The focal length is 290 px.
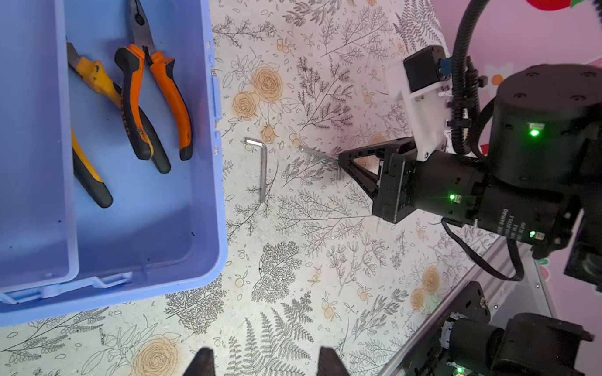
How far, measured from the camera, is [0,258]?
0.143 metres

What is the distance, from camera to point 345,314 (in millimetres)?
368

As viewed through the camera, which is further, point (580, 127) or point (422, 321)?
point (422, 321)

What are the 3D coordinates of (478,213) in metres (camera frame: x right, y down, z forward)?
(0.147, 0.021, 0.266)

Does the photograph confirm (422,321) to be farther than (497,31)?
No

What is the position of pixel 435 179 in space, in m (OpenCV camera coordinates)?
(0.120, -0.006, 0.283)

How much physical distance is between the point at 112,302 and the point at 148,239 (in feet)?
0.267

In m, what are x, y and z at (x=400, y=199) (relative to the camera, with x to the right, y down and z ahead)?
(0.091, 0.011, 0.291)

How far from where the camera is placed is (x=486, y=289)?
0.535 meters

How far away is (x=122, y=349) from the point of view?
0.761 feet

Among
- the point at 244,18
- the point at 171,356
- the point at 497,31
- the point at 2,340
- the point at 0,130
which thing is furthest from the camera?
the point at 497,31

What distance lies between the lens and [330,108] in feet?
1.278

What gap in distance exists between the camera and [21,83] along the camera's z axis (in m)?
0.155

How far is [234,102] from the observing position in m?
0.315

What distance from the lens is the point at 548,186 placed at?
0.219 m

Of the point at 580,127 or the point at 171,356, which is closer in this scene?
the point at 580,127

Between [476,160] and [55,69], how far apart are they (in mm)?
324

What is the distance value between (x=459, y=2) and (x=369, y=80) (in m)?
0.287

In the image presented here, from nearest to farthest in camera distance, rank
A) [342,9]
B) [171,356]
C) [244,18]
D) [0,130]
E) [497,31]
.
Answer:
1. [0,130]
2. [171,356]
3. [244,18]
4. [342,9]
5. [497,31]

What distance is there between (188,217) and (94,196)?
0.081 metres

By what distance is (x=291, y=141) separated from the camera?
1.151ft

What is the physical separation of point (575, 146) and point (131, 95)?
0.305 m

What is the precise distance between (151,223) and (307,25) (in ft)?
0.971
